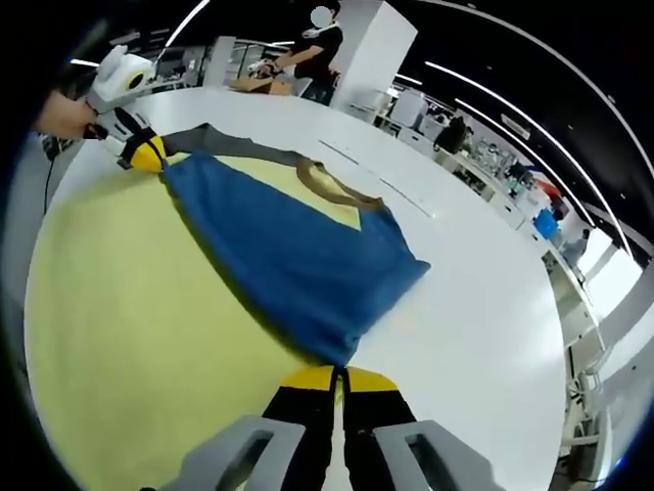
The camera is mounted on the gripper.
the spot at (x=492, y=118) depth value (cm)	357.8
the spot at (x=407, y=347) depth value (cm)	15.4
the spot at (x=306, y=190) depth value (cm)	25.0
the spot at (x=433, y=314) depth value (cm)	18.5
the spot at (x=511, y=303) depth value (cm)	25.2
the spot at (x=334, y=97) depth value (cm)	206.5
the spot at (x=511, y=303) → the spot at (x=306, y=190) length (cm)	34.3
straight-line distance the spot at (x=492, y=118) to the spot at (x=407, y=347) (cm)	659.8
